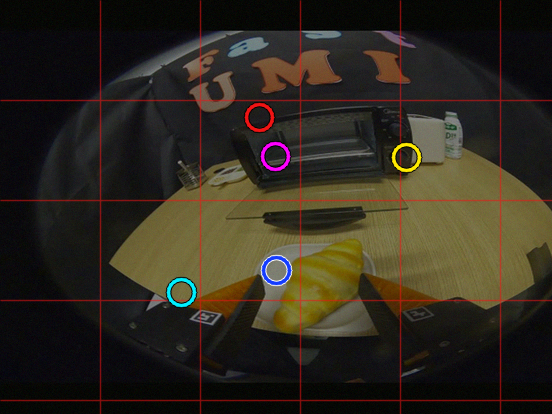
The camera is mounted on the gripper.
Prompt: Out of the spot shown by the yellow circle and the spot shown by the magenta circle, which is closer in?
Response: spot shown by the yellow circle

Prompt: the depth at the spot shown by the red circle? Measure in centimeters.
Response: 87.0

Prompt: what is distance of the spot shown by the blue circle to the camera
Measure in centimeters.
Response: 24.1

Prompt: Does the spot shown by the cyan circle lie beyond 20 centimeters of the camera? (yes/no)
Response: Yes

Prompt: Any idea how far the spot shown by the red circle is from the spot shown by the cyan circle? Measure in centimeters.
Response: 93.5

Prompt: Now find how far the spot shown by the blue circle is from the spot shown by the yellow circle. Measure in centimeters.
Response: 32.7

